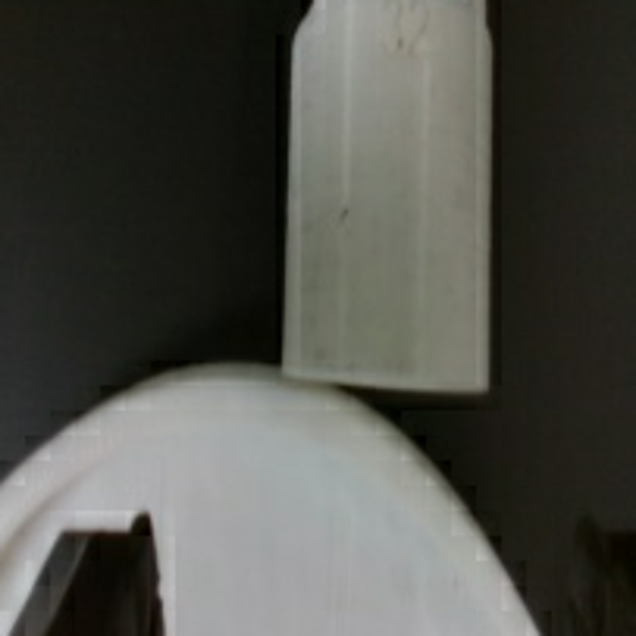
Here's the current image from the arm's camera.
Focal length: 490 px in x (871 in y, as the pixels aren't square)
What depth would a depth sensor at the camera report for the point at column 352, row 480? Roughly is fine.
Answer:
Around 13 cm
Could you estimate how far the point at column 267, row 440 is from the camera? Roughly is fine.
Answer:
Around 13 cm
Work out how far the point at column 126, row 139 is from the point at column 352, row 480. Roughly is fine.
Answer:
Around 8 cm
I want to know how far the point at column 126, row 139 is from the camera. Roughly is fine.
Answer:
Around 13 cm
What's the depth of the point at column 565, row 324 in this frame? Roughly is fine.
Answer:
Around 13 cm
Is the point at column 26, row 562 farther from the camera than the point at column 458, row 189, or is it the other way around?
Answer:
The point at column 26, row 562
